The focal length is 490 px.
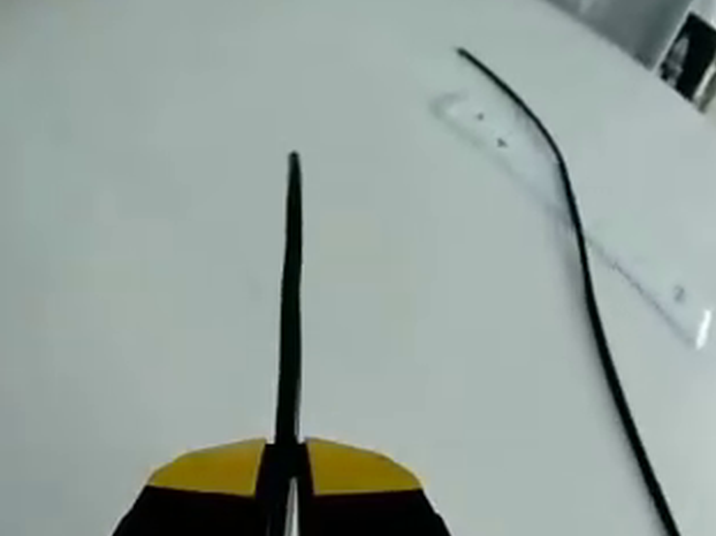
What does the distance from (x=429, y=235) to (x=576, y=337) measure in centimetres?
11.6

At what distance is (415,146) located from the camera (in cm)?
36.1

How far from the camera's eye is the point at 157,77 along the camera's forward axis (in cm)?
33.4

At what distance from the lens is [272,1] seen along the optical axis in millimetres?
473

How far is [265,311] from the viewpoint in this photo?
0.784 feet

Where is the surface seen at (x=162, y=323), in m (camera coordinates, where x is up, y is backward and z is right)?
(-0.028, -0.217, -0.091)

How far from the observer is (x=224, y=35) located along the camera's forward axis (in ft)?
1.307

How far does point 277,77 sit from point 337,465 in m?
0.346

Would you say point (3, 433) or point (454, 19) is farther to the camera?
point (454, 19)

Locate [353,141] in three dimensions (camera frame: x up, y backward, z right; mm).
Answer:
(91, -344, -2)

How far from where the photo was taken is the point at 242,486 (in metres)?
0.086

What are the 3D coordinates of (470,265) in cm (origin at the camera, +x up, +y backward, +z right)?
(0.0, -29.9, 7.0)

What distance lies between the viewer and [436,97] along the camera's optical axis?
0.420 metres

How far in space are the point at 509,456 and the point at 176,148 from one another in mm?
267

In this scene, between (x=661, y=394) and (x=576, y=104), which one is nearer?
(x=661, y=394)

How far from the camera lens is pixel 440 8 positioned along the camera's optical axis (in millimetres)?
591

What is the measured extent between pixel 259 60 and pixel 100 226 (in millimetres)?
220

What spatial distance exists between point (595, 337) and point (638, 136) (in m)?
0.357

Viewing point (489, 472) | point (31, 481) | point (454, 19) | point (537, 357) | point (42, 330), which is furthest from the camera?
point (454, 19)

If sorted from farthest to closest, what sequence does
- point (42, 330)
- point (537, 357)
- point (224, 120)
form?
point (224, 120) → point (537, 357) → point (42, 330)

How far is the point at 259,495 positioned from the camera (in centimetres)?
8.3

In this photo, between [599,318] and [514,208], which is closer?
[599,318]

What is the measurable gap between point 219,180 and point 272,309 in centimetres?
9.5
